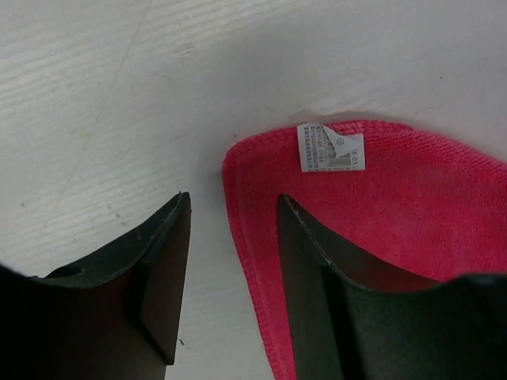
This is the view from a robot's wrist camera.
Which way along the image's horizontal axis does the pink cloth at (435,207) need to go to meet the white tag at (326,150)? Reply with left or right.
left
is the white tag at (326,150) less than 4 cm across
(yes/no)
yes
